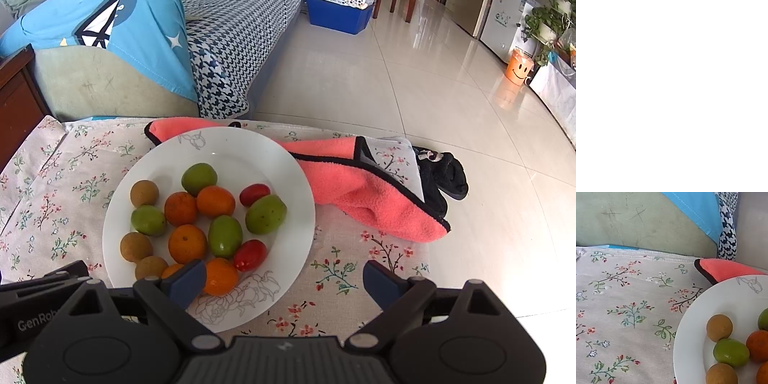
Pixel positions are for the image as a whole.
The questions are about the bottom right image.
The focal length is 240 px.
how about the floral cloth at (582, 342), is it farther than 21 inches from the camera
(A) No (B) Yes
(A)

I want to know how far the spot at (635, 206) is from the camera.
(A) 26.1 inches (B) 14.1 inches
(B)

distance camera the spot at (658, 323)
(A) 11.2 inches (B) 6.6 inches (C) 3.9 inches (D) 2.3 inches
(A)

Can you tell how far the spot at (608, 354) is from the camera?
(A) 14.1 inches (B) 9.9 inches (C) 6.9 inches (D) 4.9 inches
(B)

